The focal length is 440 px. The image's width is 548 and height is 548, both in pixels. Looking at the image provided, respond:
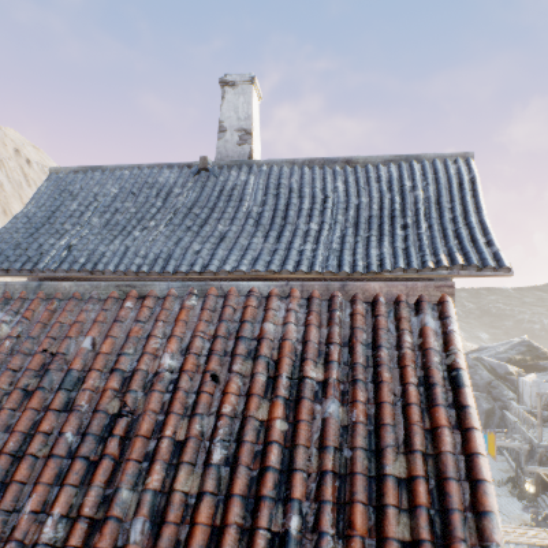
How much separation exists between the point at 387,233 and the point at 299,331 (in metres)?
4.77

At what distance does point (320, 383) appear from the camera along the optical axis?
368 centimetres

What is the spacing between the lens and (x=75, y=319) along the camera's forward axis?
4617 millimetres

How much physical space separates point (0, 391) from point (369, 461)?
332 cm

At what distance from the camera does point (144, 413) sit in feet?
11.9

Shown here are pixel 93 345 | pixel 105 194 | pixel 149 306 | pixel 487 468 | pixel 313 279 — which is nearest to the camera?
pixel 487 468

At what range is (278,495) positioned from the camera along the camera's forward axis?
3036 millimetres

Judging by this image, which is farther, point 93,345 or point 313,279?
point 313,279

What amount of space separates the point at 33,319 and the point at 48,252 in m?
4.46

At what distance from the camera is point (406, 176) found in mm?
9483

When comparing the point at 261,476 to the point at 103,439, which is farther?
the point at 103,439

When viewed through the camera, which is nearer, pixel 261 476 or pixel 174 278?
pixel 261 476

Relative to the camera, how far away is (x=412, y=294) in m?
4.28

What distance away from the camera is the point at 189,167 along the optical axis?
10886 mm

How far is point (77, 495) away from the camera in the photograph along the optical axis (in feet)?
10.6

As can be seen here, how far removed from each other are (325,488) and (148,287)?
112 inches

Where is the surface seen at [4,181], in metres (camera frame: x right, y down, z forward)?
(-44.89, -15.32, 76.74)

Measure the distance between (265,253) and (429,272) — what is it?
2.89m

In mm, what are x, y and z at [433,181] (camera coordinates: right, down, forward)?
(3421, -1953, 9278)

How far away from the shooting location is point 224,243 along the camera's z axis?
8.45m

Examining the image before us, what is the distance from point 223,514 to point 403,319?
7.51 ft

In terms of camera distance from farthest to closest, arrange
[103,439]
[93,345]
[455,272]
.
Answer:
[455,272], [93,345], [103,439]

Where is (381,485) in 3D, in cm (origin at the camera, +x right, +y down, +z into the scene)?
(76, 149, 295)
